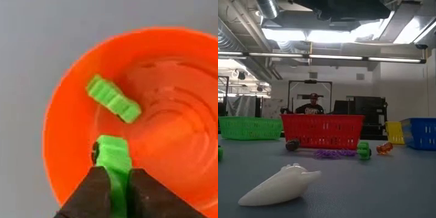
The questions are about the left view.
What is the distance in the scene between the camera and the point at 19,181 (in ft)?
0.796

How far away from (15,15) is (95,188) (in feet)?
0.553

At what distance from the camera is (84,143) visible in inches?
8.28

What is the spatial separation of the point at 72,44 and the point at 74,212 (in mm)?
156

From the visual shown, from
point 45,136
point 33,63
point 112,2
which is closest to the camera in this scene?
point 45,136

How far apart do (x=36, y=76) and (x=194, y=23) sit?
9.9 centimetres

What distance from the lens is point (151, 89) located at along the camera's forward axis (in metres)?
0.201

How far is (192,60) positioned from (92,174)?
11.1 cm

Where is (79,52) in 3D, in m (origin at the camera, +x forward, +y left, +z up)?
(0.215, 0.018, 0.033)

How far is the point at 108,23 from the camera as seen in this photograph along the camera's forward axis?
208 mm

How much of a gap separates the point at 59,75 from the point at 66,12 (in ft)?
0.124

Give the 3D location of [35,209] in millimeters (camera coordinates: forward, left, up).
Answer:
(243, 51, -69)

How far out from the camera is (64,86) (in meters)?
0.178

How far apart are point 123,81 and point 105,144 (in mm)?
93

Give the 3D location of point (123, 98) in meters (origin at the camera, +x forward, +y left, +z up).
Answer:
(0.191, -0.007, 0.006)

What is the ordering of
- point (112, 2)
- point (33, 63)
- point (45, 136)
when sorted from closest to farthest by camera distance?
1. point (45, 136)
2. point (112, 2)
3. point (33, 63)

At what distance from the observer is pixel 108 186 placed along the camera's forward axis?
3.41 inches

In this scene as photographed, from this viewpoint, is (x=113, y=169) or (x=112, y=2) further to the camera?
(x=112, y=2)

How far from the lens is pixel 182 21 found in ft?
0.644

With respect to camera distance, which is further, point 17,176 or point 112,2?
point 17,176

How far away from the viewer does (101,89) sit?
0.189 metres

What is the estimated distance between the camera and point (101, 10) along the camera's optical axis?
20.8cm

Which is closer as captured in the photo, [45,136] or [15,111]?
[45,136]
